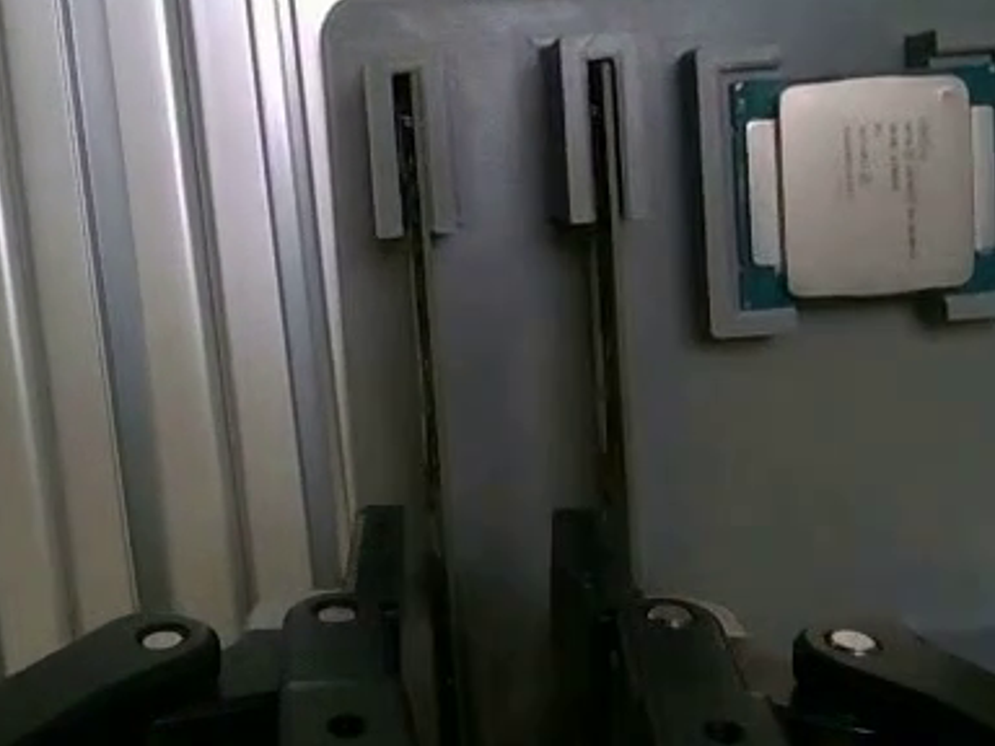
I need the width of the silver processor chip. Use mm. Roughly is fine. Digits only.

38

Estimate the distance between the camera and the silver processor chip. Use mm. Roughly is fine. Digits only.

196

